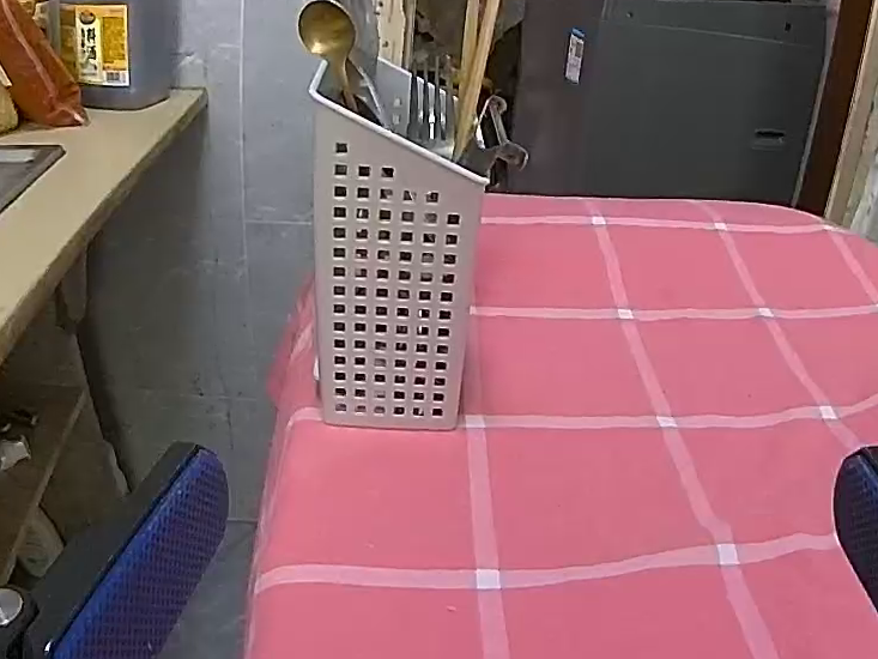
Taking the white perforated utensil holder located at (398,284) as reference, the pink checked cloth located at (664,544) appears on the right side in the photo.
With the white perforated utensil holder located at (398,284) as the reference, the grey cabinet located at (664,100) lies to the right in the picture.
the pink checked cloth located at (664,544) is the destination; in depth from the camera, the grey cabinet located at (664,100) goes closer
The vertical direction in the picture that takes the pink checked cloth located at (664,544) to the grey cabinet located at (664,100) is up.
The answer for where the pink checked cloth located at (664,544) is vertically in the image relative to the white perforated utensil holder located at (398,284) is down.
Pushing the grey cabinet located at (664,100) to the white perforated utensil holder located at (398,284) moves it, in depth from the camera, closer
